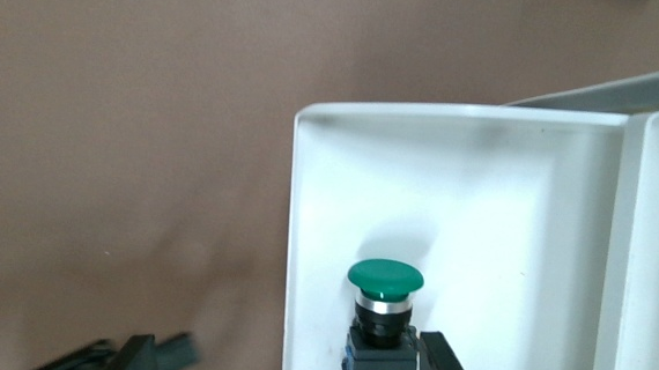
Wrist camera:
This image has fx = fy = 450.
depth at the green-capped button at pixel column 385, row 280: 0.220 m.
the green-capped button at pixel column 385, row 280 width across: 0.037 m.
